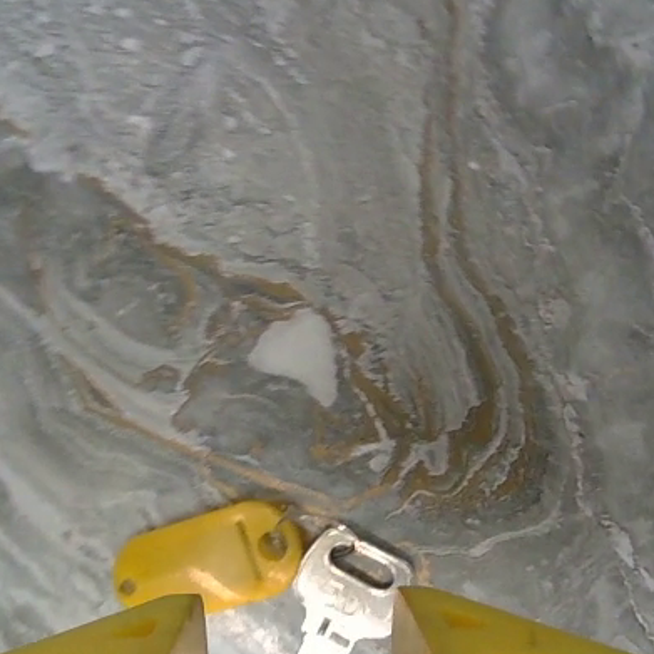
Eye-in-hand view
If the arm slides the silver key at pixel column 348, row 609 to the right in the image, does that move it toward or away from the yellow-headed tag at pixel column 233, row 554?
away from
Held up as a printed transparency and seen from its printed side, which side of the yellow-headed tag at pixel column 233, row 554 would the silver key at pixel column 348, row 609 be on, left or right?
right
